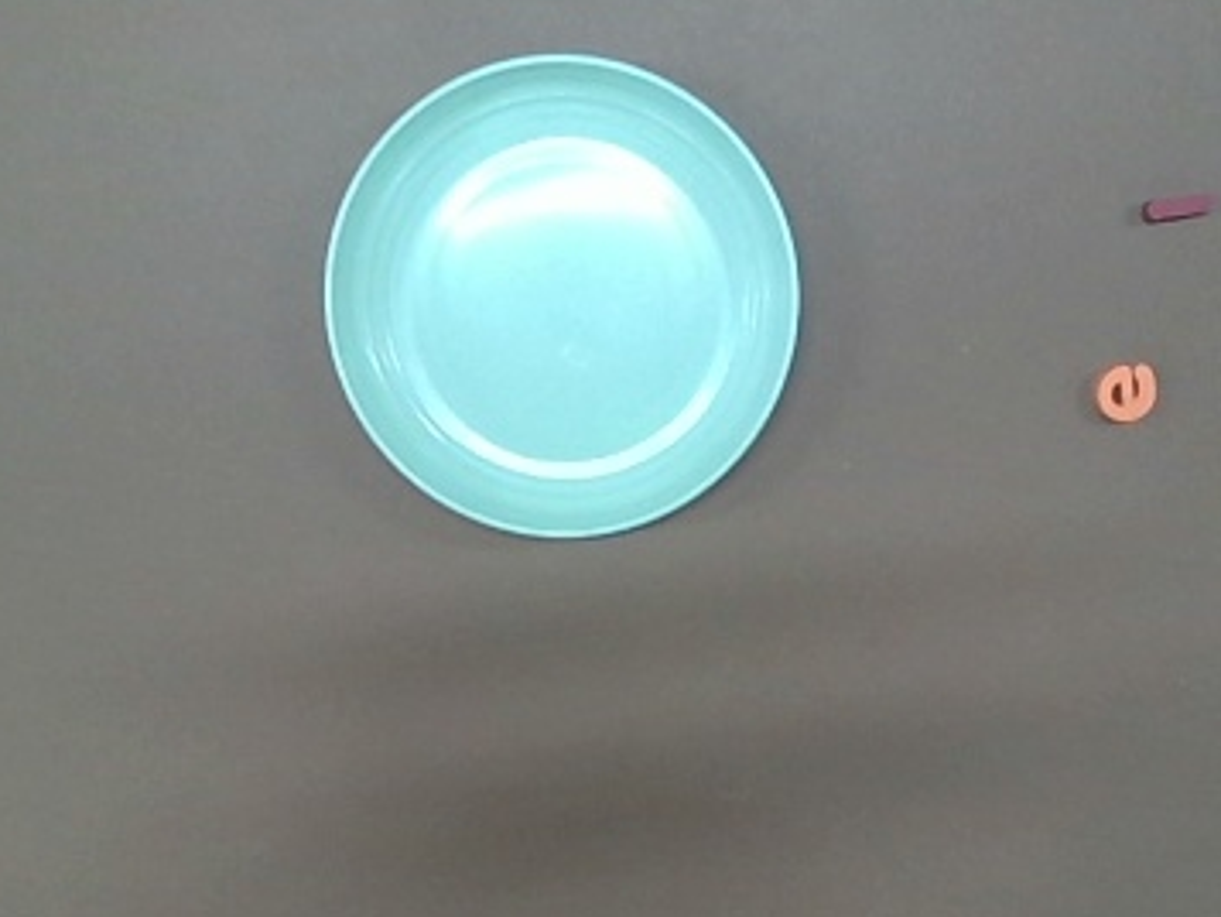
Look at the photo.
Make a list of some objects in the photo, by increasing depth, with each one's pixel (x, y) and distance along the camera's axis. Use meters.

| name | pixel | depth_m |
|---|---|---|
| blue plate | [562, 292] | 0.571 |
| orange letter | [1126, 391] | 0.581 |

